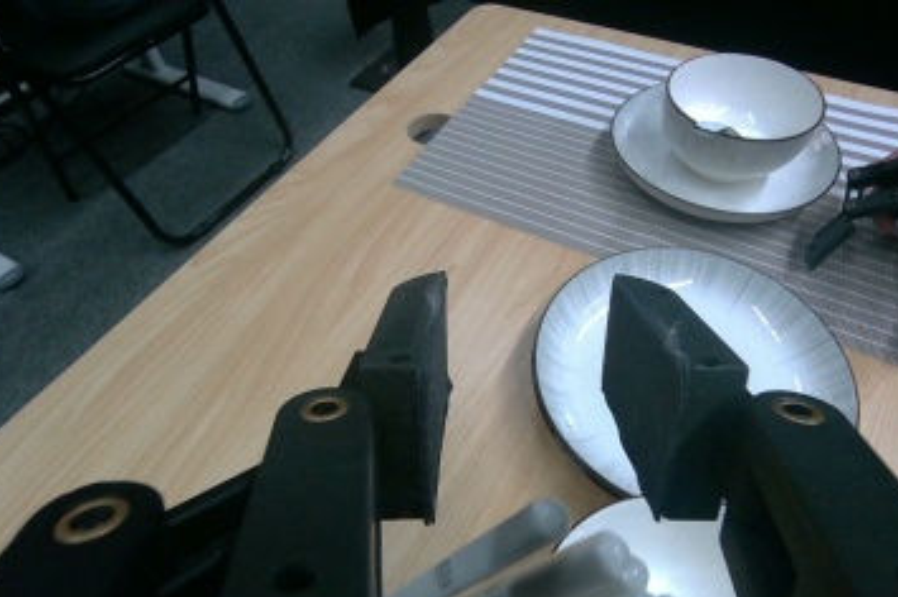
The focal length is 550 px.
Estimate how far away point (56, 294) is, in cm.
121.8
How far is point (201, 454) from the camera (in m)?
0.337
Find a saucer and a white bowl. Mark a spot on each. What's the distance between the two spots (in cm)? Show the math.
Saucer: at (752, 201), depth ≈ 43.5 cm
White bowl: at (744, 107), depth ≈ 45.2 cm
Offset across the image ≈ 8.1 cm
Depth offset = 45.2 − 43.5 = 1.7 cm
Total distance = √(offset across the image² + depth offset²) = √(8.1² + 1.7²) = 8.3 cm
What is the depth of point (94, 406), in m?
0.360
